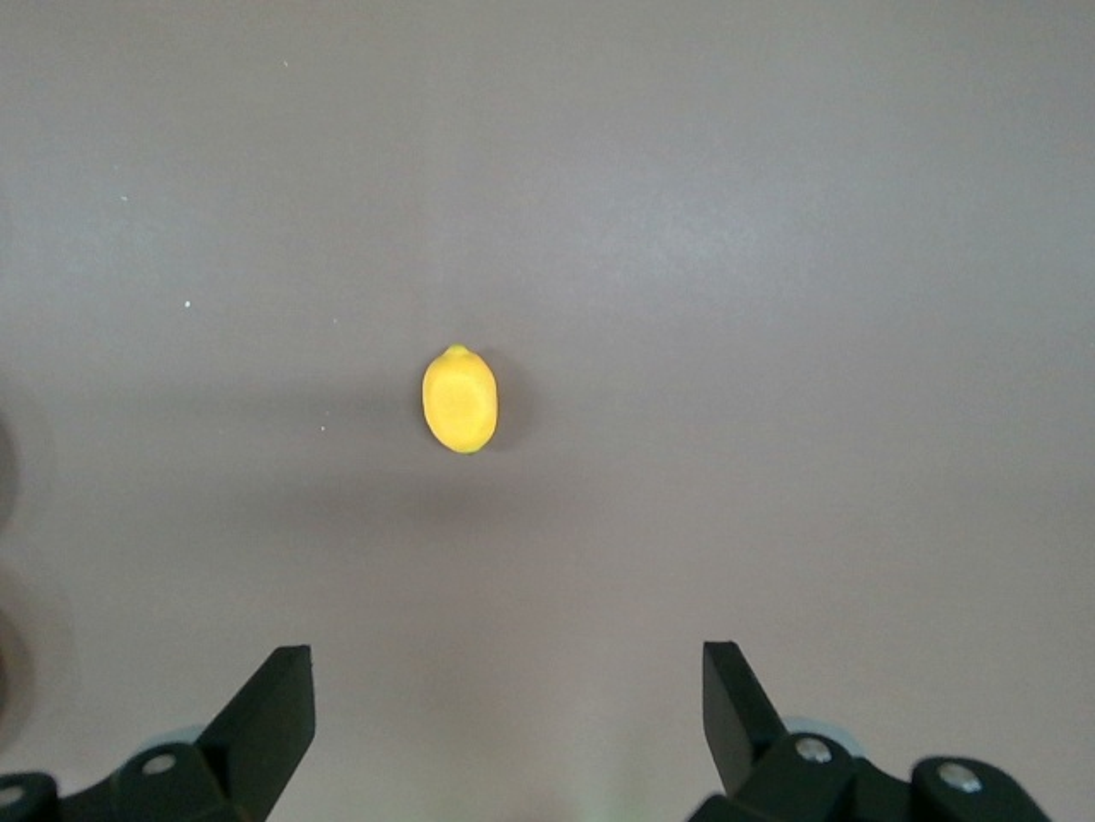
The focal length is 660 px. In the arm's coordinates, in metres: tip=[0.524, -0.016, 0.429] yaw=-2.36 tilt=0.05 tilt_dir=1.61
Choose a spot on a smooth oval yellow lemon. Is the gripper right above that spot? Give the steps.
Smooth oval yellow lemon: pixel (457, 384)
Where the gripper would land: (550, 407)
Offset right in the picture: about -0.074 m
Offset up in the picture: about 0.027 m
Picture right, in the arm's axes = (cos(yaw), sin(yaw)) = (cos(-2.36), sin(-2.36)) = (-0.710, -0.704)
Picture up, in the arm's axes = (-sin(yaw), cos(yaw)) = (0.704, -0.710)
Move = offset right * picture right + offset up * picture up = -0.074 * (-0.710, -0.704) + 0.027 * (0.704, -0.710) = (0.072, 0.033) m
Target = tip + move = (0.524, -0.016) + (0.072, 0.033) = (0.596, 0.017) m
Distance to move = sqrt(0.072^2 + 0.033^2) = 0.079 m
Lined up (within 0.02 m)? 0.079 >= 0.02, so no
